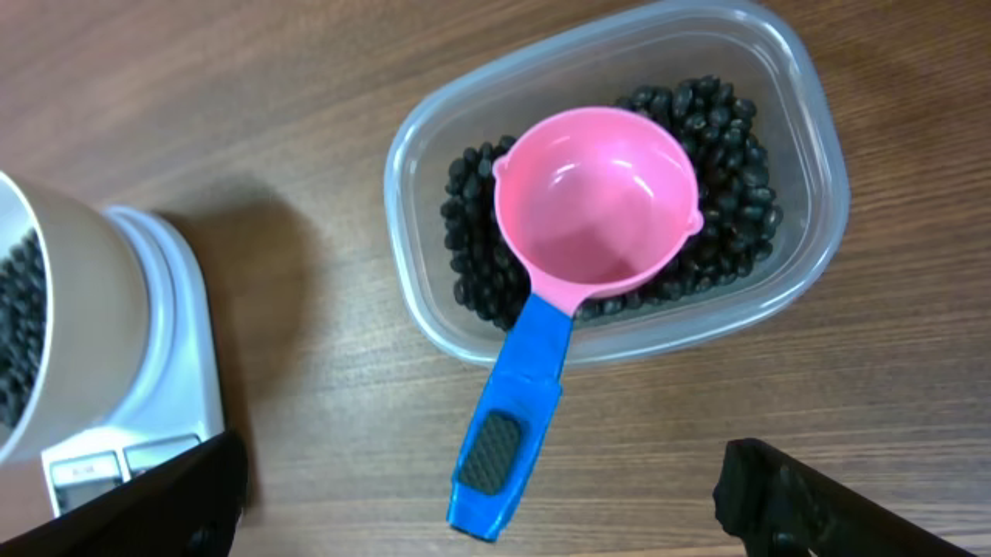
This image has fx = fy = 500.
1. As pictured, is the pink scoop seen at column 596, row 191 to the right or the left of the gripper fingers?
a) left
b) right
b)
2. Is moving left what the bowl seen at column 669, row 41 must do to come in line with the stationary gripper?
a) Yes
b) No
a)
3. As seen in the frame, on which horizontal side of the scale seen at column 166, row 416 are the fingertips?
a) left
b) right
b)
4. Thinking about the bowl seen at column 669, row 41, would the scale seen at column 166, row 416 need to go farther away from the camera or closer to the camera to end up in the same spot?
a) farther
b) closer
b)
